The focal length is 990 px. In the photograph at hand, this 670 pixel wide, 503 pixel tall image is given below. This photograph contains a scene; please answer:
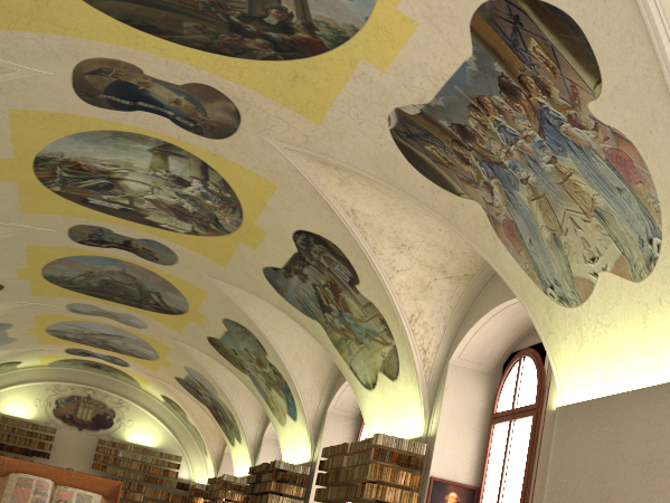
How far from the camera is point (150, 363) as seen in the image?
113 feet

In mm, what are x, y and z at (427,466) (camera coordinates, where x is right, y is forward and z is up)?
(1520, 16017, -3517)

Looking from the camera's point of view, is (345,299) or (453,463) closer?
(453,463)

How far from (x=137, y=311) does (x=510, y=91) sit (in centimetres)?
1898

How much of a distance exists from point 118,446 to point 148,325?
37.9 feet

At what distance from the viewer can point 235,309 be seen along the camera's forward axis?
75.5 ft

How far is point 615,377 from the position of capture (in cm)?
1089

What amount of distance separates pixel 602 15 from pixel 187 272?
1477 centimetres

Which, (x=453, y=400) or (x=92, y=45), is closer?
(x=92, y=45)

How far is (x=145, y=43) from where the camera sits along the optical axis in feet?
42.2

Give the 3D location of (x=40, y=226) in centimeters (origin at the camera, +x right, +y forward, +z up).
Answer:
(-620, 2087, 53)

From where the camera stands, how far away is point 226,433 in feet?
111

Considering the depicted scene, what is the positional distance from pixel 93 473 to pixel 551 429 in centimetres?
3013

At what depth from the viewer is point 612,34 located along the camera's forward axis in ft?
29.3

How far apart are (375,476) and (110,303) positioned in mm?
13958

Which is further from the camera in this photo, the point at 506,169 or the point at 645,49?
the point at 506,169

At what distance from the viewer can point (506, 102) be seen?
10.7m

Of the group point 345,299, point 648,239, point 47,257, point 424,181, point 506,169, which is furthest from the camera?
point 47,257

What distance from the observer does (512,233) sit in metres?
12.1

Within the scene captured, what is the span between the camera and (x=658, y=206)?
31.7 feet

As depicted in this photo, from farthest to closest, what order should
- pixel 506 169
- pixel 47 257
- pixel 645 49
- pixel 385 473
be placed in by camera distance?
pixel 47 257
pixel 385 473
pixel 506 169
pixel 645 49

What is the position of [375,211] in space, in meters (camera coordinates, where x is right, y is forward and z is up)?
(0.61, 15.18, 0.59)

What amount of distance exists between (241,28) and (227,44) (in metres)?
0.49
